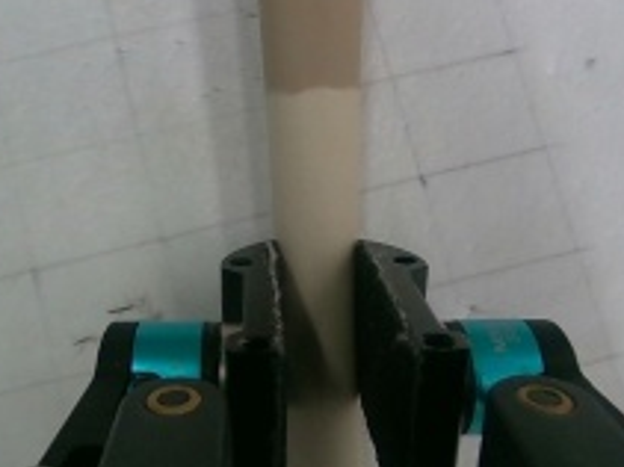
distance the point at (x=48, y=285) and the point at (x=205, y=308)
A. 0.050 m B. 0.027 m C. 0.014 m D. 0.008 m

B

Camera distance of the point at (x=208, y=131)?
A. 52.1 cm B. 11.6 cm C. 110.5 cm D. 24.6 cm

B

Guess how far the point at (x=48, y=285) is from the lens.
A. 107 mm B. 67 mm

A

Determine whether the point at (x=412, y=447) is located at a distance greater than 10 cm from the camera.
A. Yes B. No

B

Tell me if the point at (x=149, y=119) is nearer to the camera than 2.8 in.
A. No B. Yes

A

